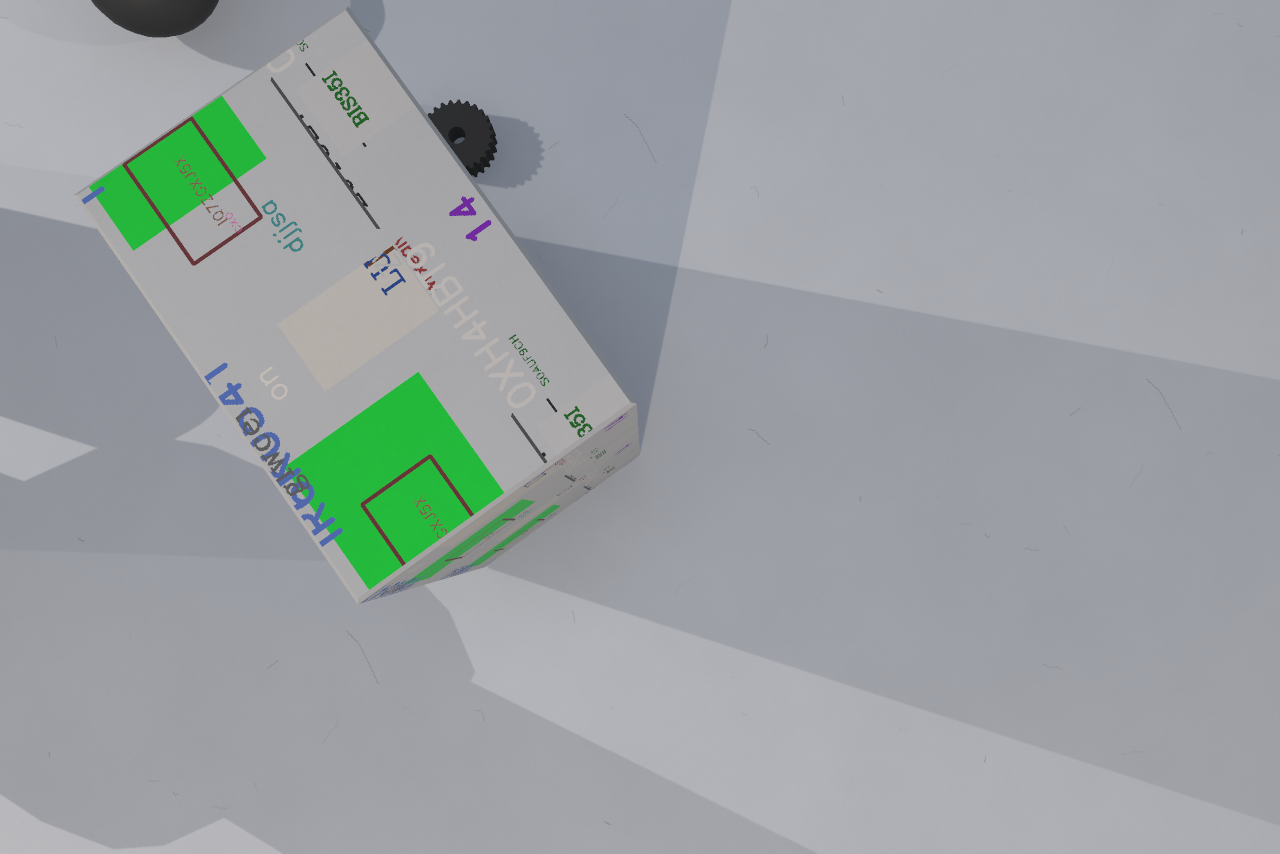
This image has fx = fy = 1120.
Comparing the gear at [469, 129] with the box at [365, 316], the object at greater depth is the gear.
From the lens, the spot at [293, 302] is about 20 cm away.
Checking the spot at [395, 463] against the spot at [1037, 519], the one with less depth is the spot at [395, 463].
